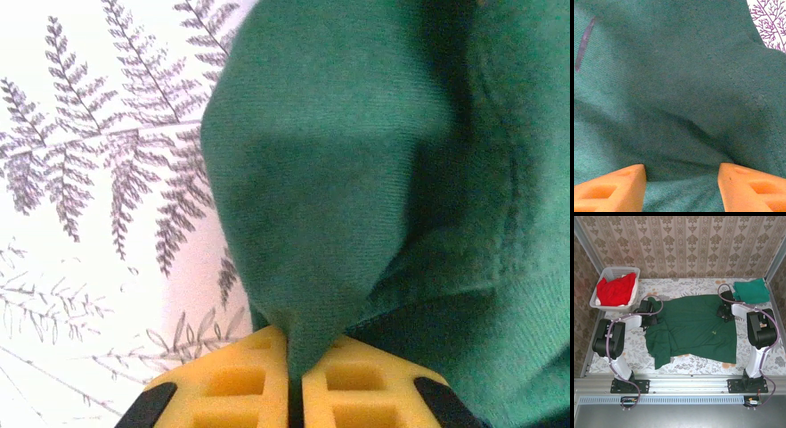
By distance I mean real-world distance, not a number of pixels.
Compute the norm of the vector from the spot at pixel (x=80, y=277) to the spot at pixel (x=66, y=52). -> around 6.2cm
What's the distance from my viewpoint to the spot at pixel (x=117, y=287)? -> around 9.5cm
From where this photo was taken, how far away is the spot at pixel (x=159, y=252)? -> around 9.6cm
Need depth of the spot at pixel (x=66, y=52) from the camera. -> around 9.5cm
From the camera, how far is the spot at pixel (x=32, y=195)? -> around 9.3cm
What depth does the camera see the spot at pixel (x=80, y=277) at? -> around 9.4cm
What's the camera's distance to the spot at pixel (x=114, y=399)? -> around 9.4cm
